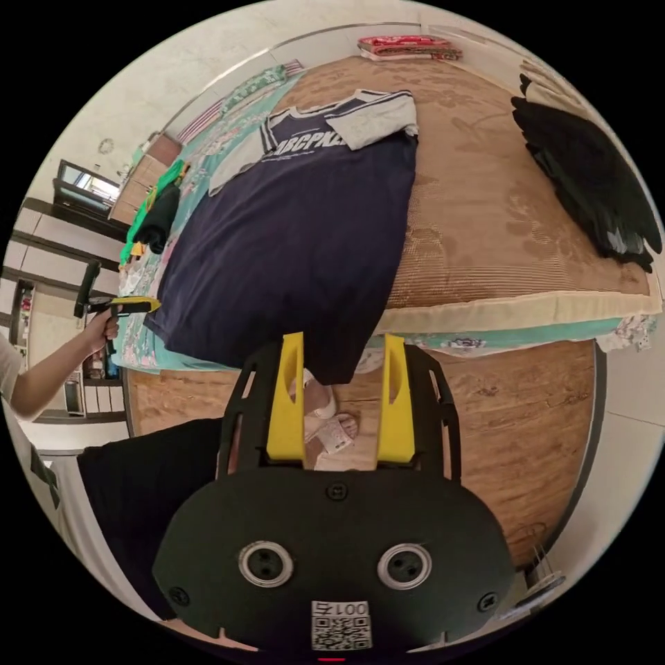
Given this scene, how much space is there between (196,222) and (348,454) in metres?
0.937

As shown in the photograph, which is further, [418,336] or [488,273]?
[418,336]

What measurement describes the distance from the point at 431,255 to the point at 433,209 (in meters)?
0.070

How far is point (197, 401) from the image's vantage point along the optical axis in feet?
3.594

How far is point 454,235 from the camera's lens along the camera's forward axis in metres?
0.160

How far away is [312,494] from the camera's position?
0.043 meters

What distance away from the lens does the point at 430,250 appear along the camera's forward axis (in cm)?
16.6

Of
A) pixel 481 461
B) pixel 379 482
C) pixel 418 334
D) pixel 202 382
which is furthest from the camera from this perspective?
pixel 202 382

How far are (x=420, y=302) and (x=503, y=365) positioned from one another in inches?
28.86

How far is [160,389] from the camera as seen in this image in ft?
4.404

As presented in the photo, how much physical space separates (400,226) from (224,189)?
1.352ft

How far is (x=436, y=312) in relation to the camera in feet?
0.541

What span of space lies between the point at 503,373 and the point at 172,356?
103.6 cm

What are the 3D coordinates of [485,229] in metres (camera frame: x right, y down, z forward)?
(0.167, -0.118, 0.149)

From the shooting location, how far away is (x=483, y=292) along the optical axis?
14.5 centimetres

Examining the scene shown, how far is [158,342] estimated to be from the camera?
0.355 metres

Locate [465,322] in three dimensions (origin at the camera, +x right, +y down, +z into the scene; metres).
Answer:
(0.135, -0.017, 0.167)

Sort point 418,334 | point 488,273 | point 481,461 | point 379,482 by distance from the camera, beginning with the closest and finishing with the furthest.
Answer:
point 379,482, point 488,273, point 418,334, point 481,461

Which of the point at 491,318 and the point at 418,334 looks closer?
the point at 491,318

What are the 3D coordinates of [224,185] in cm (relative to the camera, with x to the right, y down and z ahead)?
(-25.1, -35.8, 33.0)

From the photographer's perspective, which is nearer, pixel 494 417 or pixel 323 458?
pixel 494 417

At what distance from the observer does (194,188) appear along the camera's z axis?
0.437m

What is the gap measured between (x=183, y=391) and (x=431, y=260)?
162.2 cm
